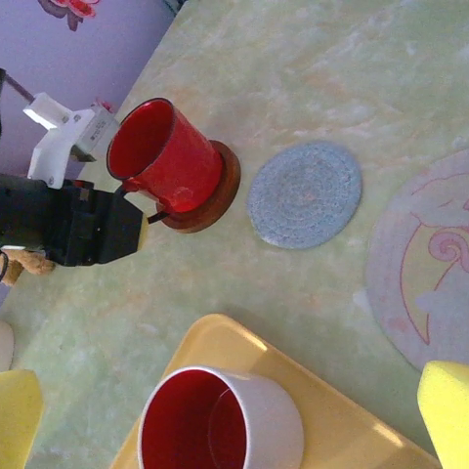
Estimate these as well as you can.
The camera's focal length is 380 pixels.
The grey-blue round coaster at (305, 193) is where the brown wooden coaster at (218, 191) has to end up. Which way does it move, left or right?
Right.
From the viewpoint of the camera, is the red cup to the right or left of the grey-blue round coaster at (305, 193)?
Left.
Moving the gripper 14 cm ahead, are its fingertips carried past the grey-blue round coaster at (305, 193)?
No.
